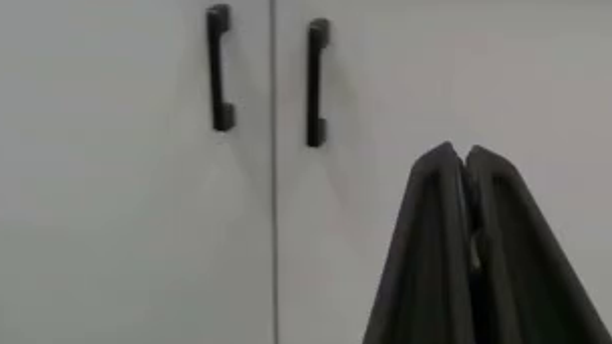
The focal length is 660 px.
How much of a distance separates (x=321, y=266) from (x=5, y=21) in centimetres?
34.0

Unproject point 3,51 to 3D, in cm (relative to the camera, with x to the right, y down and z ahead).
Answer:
(-25.7, -10.4, 62.0)

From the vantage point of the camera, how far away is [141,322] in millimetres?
714

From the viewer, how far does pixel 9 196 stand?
2.281 ft

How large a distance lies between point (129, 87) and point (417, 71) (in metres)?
0.251

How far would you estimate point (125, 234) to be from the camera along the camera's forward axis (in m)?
0.668

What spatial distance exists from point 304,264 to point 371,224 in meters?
0.082

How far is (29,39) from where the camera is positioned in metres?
0.605

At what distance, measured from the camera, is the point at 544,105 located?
47.4 centimetres

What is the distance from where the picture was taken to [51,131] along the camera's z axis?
0.642m

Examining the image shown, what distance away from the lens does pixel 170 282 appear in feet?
2.216

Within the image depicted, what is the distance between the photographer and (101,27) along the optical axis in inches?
22.67

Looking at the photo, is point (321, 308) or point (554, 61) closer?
point (554, 61)

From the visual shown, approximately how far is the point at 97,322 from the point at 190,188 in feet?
0.722

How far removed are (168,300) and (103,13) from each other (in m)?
0.285

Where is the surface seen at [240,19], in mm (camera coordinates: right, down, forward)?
(-49, -119, 530)

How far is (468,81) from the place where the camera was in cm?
48.8

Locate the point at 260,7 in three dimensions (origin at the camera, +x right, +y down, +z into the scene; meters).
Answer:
(-0.033, -0.126, 0.520)

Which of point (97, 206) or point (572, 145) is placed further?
point (97, 206)

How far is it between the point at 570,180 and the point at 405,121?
0.138 m
